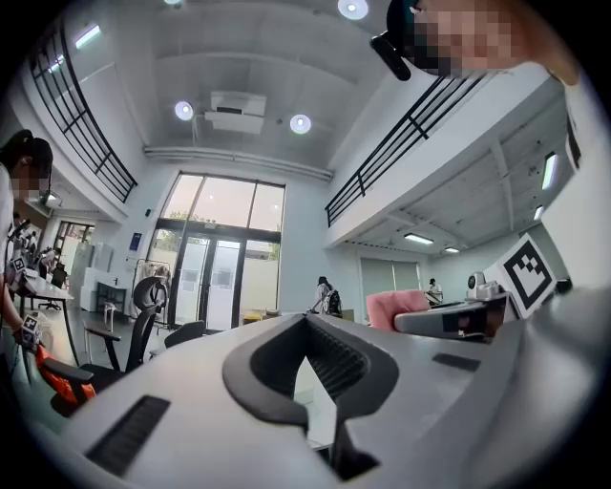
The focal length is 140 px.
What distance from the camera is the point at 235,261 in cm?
345.7

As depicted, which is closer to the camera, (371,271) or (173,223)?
(173,223)

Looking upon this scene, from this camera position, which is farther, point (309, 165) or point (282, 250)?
point (309, 165)

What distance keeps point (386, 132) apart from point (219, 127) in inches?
167.56

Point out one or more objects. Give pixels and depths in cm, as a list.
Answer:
- pink cloth (396,307): 15.4 cm

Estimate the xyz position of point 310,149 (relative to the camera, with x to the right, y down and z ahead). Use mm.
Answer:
(224, -3187, 4342)

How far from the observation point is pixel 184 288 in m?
2.808

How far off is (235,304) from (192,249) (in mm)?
1761

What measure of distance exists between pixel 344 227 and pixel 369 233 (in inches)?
37.27

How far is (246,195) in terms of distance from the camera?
13.577 feet

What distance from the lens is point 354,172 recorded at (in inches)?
132.24

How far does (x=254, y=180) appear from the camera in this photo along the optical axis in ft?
14.322

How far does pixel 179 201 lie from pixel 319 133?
4.626 m

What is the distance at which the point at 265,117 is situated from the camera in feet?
10.964

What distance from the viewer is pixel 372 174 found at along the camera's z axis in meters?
2.695

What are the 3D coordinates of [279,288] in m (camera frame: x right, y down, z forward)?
(-0.591, 1.061, 3.336)

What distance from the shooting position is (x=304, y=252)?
381.0 cm

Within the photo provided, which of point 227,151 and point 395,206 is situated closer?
point 395,206
